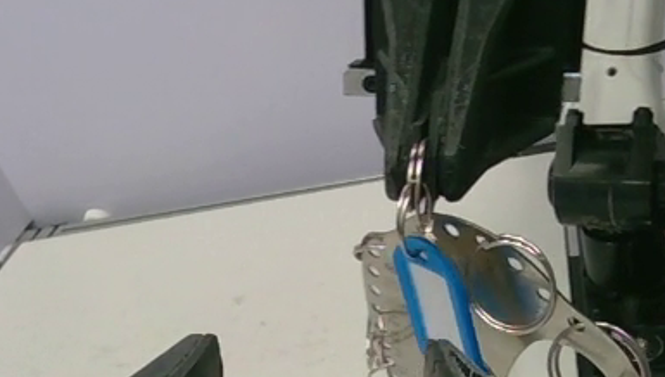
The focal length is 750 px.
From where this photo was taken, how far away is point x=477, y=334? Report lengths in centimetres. About 18 centimetres.
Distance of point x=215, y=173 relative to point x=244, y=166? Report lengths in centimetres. About 4 centimetres.
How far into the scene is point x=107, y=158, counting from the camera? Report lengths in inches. About 40 inches.
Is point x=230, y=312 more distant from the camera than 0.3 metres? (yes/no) Yes.
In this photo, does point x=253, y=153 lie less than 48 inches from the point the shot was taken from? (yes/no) Yes.
